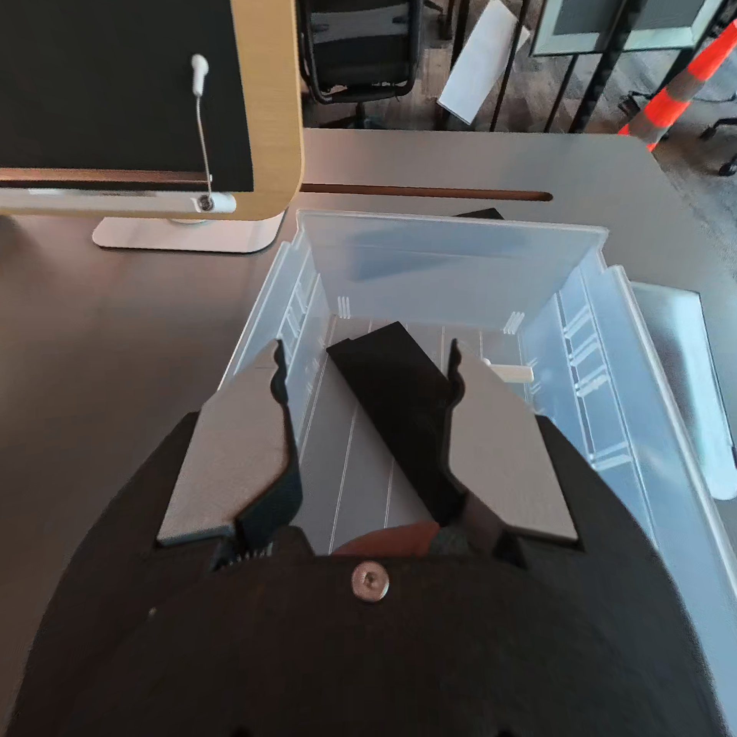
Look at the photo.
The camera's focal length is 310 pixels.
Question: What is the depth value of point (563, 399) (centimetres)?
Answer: about 22 cm

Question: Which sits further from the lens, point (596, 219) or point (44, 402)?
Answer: point (596, 219)

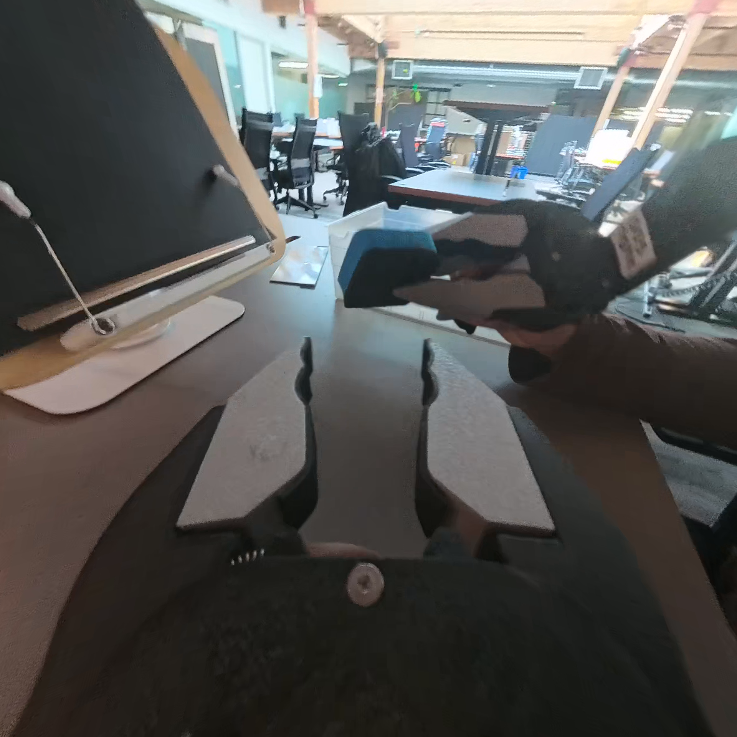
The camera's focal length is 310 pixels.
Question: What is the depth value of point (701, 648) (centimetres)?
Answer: about 17 cm

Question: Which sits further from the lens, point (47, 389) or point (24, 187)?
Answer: point (47, 389)

